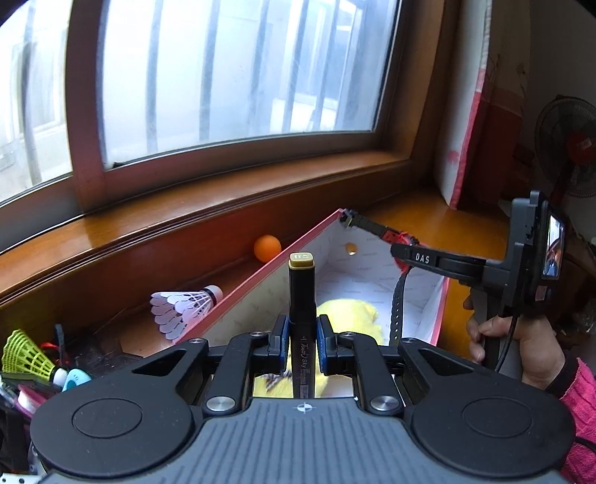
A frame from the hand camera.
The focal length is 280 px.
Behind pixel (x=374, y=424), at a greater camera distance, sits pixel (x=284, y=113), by 23.0in.
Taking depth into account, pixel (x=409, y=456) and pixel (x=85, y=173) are 15.6in apart.
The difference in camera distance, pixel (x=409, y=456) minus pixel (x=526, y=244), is -4.6in.
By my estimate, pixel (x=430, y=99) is 24.1in from the camera.
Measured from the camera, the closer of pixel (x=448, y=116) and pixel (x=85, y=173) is pixel (x=85, y=173).
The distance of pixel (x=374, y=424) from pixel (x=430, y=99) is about 31.2in.
